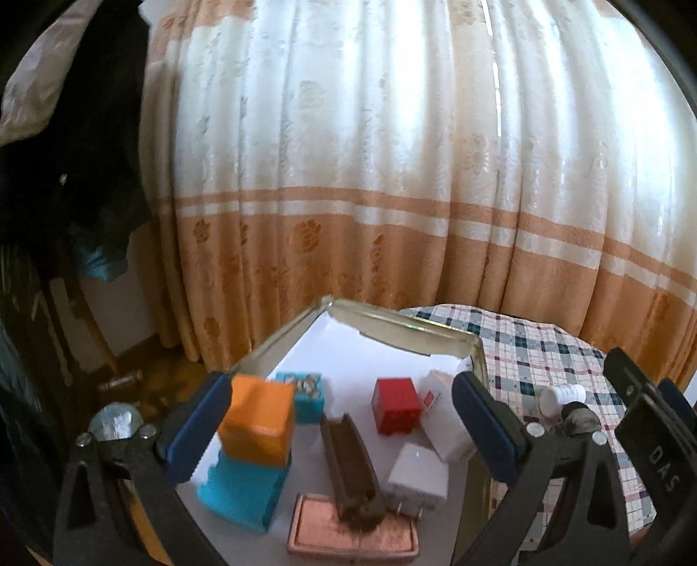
### What's the camera depth reading for the surface at [455, 181]? No need to be exact.
It's 43 centimeters away.

### Give me the range from the camera to the surface at [497, 383]. No need to be exact.
It's 27 centimeters away.

### What's the z-distance of the surface at [405, 280] from the camera? No need to be exact.
57 centimeters from the camera.

### Depth estimate for the surface at [187, 445], please. No need to be exact.
I'd estimate 6 centimeters.

### which one closer to camera, the surface at [397, 184] or the surface at [200, 312]?
Looks like the surface at [397, 184].

